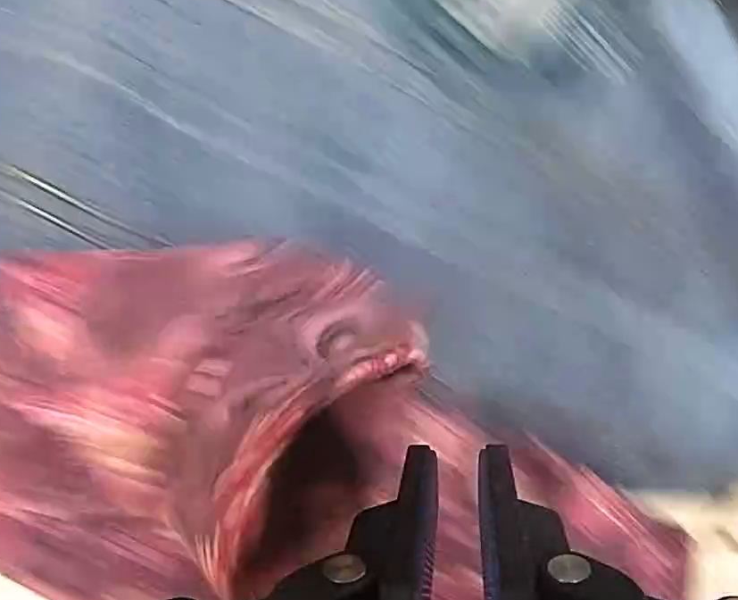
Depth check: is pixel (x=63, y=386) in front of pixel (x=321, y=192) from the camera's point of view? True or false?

True.

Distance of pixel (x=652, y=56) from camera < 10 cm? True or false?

False.

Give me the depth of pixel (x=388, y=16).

The camera is 26.5 cm from pixel (x=388, y=16).

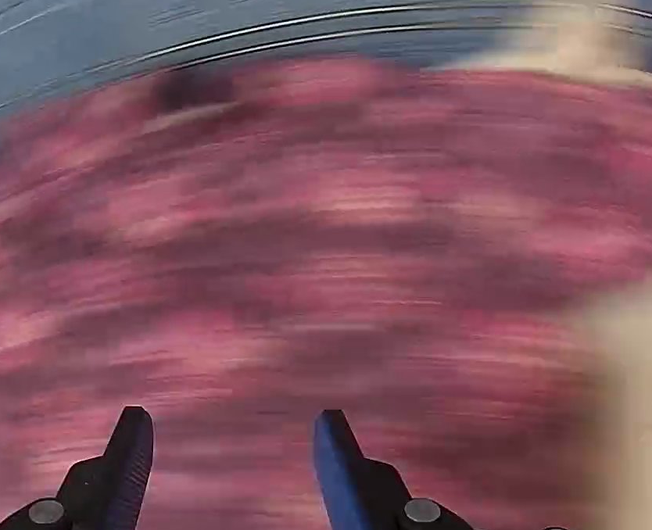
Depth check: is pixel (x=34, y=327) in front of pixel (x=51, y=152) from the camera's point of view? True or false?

True.

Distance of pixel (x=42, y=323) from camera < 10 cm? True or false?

False.

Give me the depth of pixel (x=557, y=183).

The camera is 24.4 cm from pixel (x=557, y=183).

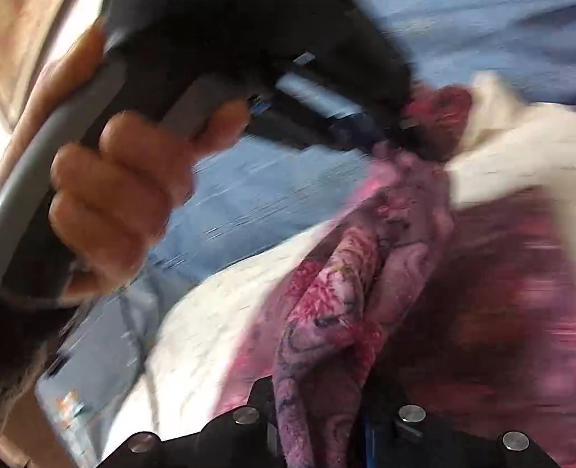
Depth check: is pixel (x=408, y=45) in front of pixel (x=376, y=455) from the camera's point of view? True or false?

False.

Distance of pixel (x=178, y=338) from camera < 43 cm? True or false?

False.

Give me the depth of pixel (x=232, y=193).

The camera is 70.6 cm from pixel (x=232, y=193).

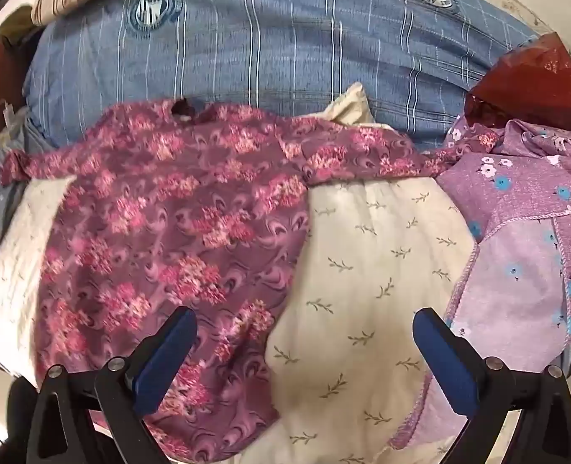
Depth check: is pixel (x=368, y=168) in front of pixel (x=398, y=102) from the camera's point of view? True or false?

True.

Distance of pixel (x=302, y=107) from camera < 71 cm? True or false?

True.

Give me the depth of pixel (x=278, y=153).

The camera is 37.1 cm from pixel (x=278, y=153).

